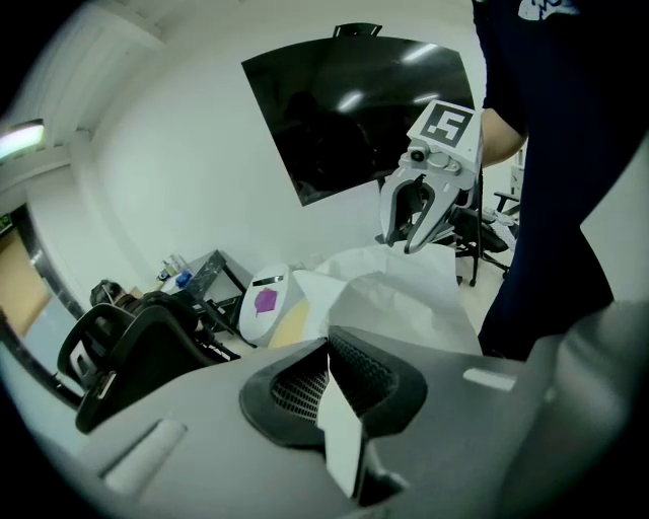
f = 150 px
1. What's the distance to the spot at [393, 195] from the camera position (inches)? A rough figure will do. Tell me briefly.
Looks like 7 inches.
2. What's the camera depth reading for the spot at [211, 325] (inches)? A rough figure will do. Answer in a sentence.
Its depth is about 45 inches.
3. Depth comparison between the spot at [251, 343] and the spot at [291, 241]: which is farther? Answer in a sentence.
The farther one is the spot at [291, 241].
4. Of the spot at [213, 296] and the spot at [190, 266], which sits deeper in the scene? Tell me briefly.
the spot at [213, 296]
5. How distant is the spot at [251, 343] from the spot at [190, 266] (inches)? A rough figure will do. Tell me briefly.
Approximately 42 inches.
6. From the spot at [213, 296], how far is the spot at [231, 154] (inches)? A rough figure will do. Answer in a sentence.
That's roughly 56 inches.
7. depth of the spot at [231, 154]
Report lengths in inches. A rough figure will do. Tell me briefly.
32 inches, roughly.
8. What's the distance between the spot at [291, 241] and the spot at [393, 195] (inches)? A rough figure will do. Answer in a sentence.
The distance is about 43 inches.
